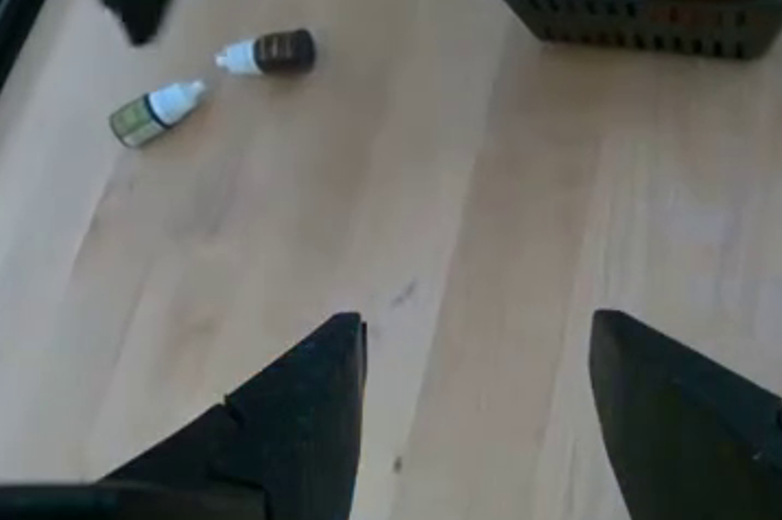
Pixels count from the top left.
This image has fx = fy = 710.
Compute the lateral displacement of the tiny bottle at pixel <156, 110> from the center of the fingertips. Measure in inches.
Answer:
left by 5.2 inches
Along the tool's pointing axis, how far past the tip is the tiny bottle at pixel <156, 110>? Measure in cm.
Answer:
about 23.7 centimeters
